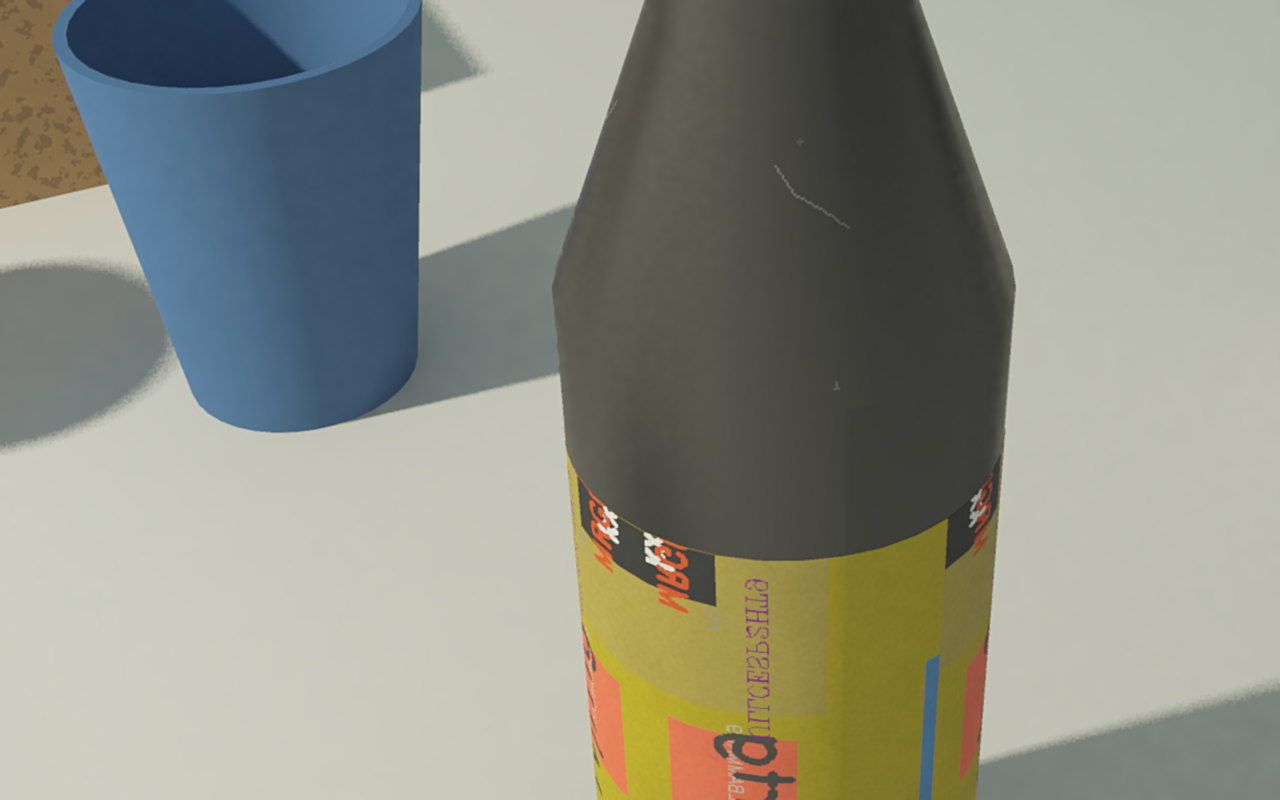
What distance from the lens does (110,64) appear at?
1.460ft

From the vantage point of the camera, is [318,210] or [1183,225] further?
[1183,225]

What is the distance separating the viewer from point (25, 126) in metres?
0.545

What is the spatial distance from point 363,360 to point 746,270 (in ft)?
0.804

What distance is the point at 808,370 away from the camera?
0.225 meters

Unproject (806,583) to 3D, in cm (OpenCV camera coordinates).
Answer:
(2.1, 2.3, 24.2)

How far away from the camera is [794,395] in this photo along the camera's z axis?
0.741 ft

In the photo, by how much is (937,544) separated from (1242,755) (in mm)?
147

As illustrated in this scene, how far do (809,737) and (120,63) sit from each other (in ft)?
0.881

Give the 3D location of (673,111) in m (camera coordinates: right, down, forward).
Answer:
(0.004, -0.033, 0.222)

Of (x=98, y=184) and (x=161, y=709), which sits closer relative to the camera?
(x=161, y=709)

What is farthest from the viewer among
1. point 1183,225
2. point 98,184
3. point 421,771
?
point 98,184

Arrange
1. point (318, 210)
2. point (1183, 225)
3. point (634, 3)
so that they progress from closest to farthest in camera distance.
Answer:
point (318, 210), point (1183, 225), point (634, 3)

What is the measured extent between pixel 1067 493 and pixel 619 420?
0.703 ft

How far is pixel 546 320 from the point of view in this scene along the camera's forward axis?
49.5cm

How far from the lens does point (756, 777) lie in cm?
26.4

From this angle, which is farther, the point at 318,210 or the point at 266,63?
the point at 266,63

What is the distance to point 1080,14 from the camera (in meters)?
0.624

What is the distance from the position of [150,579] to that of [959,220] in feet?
0.807

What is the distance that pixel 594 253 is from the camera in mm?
236

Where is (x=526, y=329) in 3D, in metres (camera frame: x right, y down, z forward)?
(-0.029, -0.018, 0.492)

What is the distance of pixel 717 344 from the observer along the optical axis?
22.6 centimetres

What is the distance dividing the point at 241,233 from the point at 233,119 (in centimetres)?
3.0
